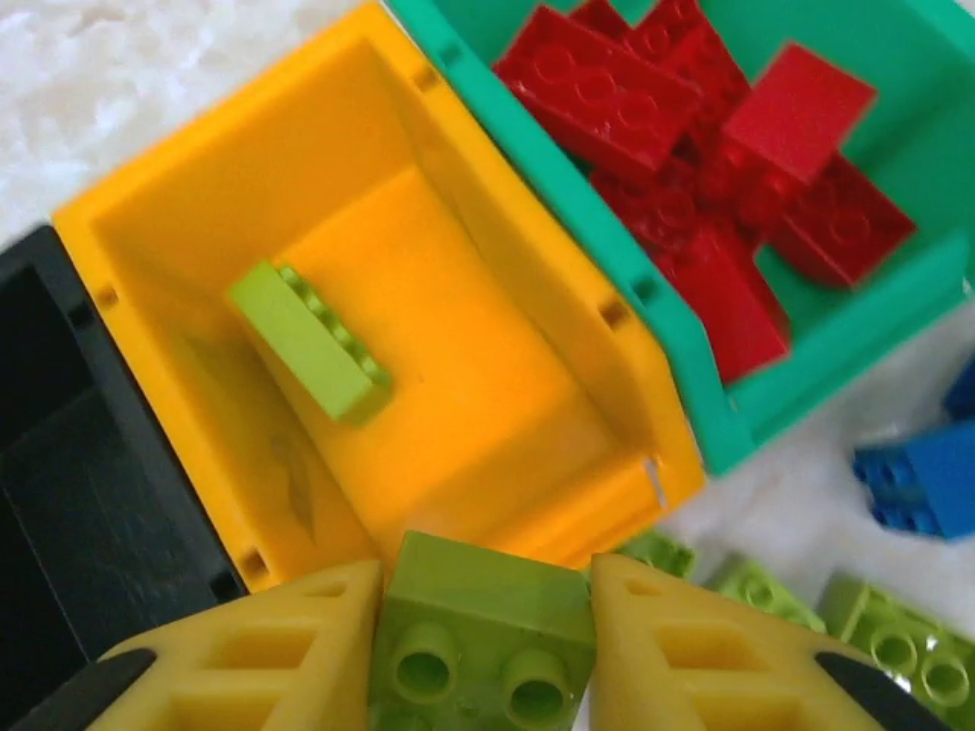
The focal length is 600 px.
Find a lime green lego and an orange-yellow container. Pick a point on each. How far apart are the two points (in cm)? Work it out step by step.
Lime green lego: at (485, 617), depth ≈ 7.8 cm
Orange-yellow container: at (503, 367), depth ≈ 23.3 cm
Offset across the image ≈ 3.5 cm
Depth offset = 23.3 − 7.8 = 15.5 cm
Straight-line distance = √(offset across the image² + depth offset²) = √(3.5² + 15.5²) = 15.9 cm
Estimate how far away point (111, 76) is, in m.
0.278
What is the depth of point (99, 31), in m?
0.283
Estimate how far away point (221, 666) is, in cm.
6.8
